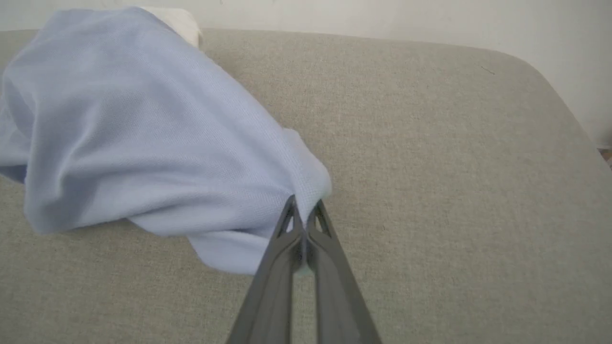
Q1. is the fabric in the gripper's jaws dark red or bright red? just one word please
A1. blue

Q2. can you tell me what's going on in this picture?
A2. a gripper is pinching the end of a light blue piece of fabric over a grey-beige woven surface, with something cream-colored behind it.

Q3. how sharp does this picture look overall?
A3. a bit soft and hazy

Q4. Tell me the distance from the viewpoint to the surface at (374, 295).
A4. It's about 0.162 m away.

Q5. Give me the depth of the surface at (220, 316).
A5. 0.156 m or so.

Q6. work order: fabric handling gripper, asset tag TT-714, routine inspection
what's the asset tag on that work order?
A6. the asset tag is TT-714.

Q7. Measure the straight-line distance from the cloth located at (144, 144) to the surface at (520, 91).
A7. Estimated: 0.433 m.

